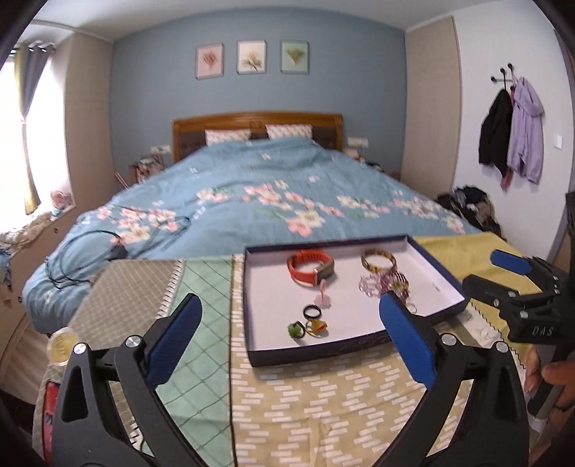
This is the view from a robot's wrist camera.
Compute the norm of the vector from the point at (348, 122) to the point at (340, 355). In metres, please. A rough figure will do. Just the number. 2.5
Please verify whether the lens is less than 1.1 meters from the point at (263, 90). Return a boolean. false
Is the gap between the camera and the point at (340, 355) smaller than 0.1 meters? Return a boolean. false
What depth would a depth sensor at the camera report for the point at (274, 99)? In metres, please. A rough figure will do. Just the number. 2.0
For the point at (239, 158) and the point at (289, 398), how much farther from the camera is the first? In metres, please. A rough figure will do. Just the number. 1.4
The point at (263, 90) from the point at (153, 76), distance? In metres, please. A rough figure will do. Just the number. 1.3
